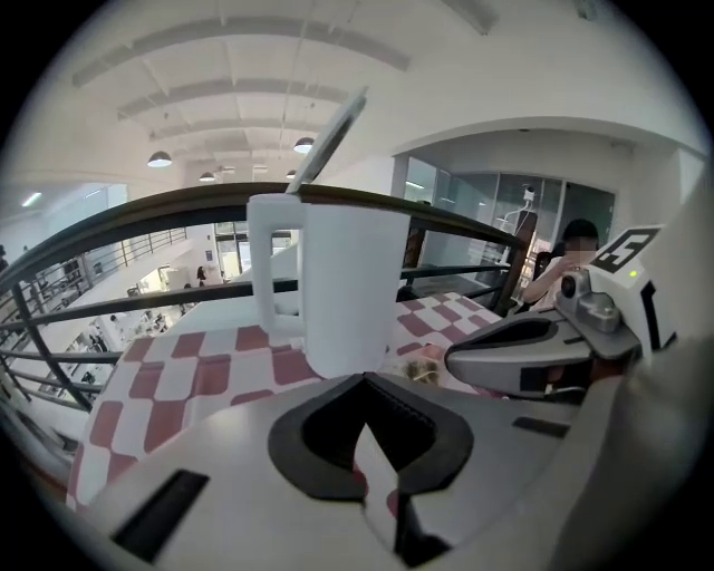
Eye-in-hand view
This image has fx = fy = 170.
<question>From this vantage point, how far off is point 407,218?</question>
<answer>0.6 ft.</answer>
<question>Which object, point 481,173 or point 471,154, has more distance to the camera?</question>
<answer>Point 481,173.</answer>
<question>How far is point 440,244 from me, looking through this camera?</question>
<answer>13.4 ft.</answer>
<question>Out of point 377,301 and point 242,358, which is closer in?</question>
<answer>Point 377,301.</answer>
